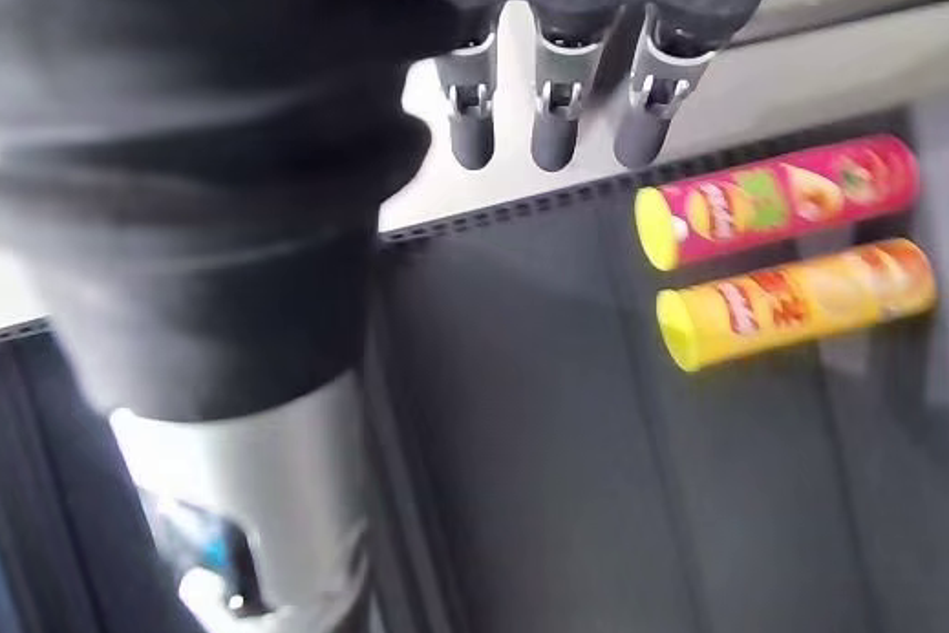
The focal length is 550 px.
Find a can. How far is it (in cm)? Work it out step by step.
Position in the image: (756, 302)
Edge pixels: (788, 266), (806, 339)
Size in pixels = sqrt((806 - 788)^2 + (339 - 266)^2) = 75 px
Physical size ≈ 6.6 cm
Distance = focal length * physical size / size in pixels = 550 * 6.6 / 75 = 48.4 cm
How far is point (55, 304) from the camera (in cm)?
6.2
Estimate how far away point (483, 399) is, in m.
0.547
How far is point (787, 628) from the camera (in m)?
0.575
